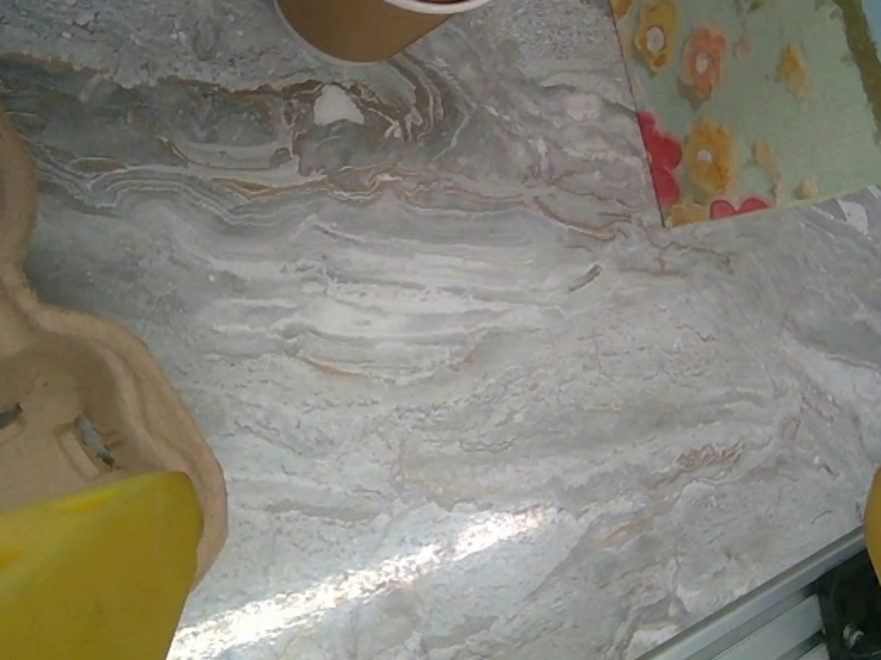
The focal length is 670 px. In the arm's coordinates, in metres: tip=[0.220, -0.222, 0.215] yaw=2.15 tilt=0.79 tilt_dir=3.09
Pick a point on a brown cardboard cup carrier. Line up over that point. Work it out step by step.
Brown cardboard cup carrier: at (75, 411)
Where the gripper would land: (271, 413)
Gap right in the image ~ -0.067 m
Gap up in the image ~ 0.003 m
Image right, in the arm's axes = (cos(yaw), sin(yaw)) = (cos(2.15), sin(2.15)) = (-0.547, 0.837)
Image up, in the arm's axes = (-sin(yaw), cos(yaw)) = (-0.837, -0.547)
Move = gap right * image right + gap up * image up = -0.067 * (-0.547, 0.837) + 0.003 * (-0.837, -0.547) = (0.034, -0.058) m
Target = tip + move = (0.220, -0.222) + (0.034, -0.058) = (0.254, -0.280) m
Distance to move = sqrt(0.034**2 + (-0.058)**2) = 0.067 m
Lined up already (within 0.02 m)? 0.067 >= 0.02, so no
